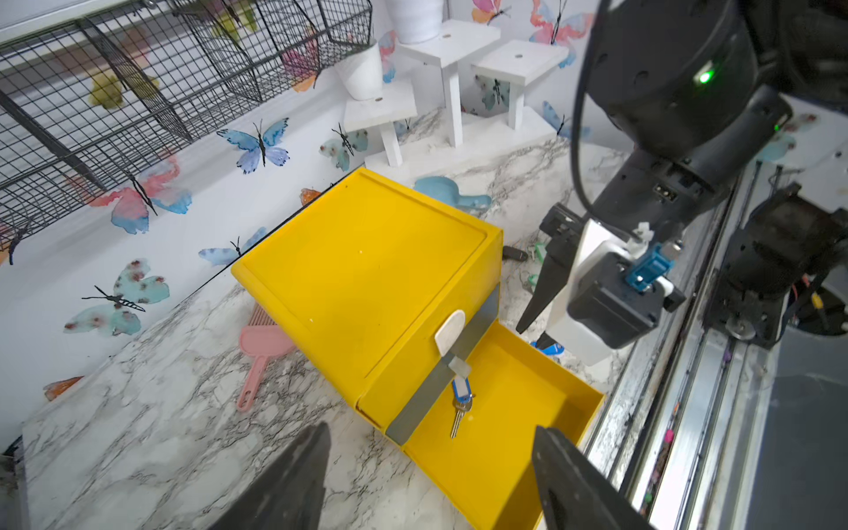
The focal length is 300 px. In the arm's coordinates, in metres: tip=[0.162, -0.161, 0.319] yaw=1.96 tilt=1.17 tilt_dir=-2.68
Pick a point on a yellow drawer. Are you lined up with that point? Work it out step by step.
Yellow drawer: at (366, 271)
Going straight down, the gripper lands at: (473, 507)
Offset right in the picture ~ -0.071 m
Offset up in the picture ~ 0.147 m
Picture right, in the arm's axes = (cos(yaw), sin(yaw)) = (cos(1.96), sin(1.96)) = (-0.379, 0.925)
Picture up, in the arm's axes = (-sin(yaw), cos(yaw)) = (-0.925, -0.379)
Move = offset right * picture right + offset up * picture up = -0.071 * (-0.379, 0.925) + 0.147 * (-0.925, -0.379) = (-0.109, -0.121) m
Goal = tip + move = (0.162, -0.161) + (-0.109, -0.121) = (0.053, -0.282) m
Length of the move = sqrt((-0.109)**2 + (-0.121)**2) = 0.163 m
Lined up (within 0.02 m)? 0.163 >= 0.02, so no
